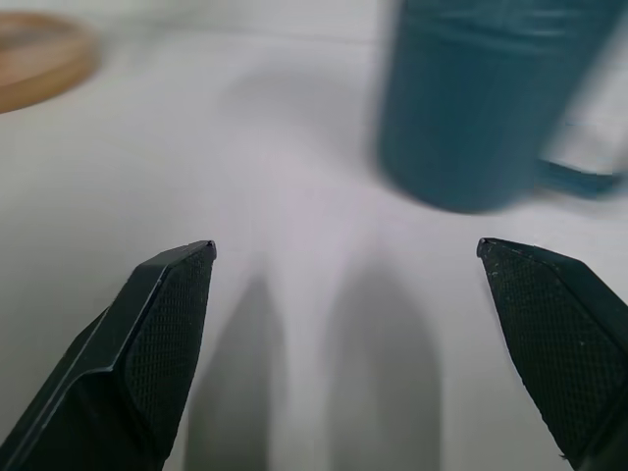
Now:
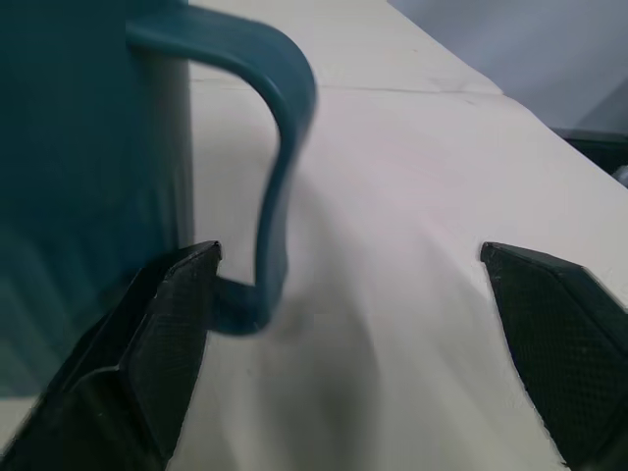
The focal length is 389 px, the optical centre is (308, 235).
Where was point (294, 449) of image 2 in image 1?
out of view
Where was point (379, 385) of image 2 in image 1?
out of view
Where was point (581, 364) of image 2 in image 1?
on the gripper
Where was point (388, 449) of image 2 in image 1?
out of view
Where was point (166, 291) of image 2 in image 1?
on the gripper
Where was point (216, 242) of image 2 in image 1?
on the gripper
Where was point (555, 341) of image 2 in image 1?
on the gripper
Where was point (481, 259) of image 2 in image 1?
on the gripper
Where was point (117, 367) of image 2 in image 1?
on the gripper
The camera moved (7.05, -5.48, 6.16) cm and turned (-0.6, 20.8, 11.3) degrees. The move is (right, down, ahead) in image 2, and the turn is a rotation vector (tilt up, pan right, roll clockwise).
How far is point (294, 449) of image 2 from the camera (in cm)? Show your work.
Same point in image 1: out of view, so can't triangulate
Depth by eye ~ 10.6 cm
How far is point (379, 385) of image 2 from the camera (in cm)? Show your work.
Same point in image 1: out of view, so can't triangulate
Depth by eye ~ 12.4 cm
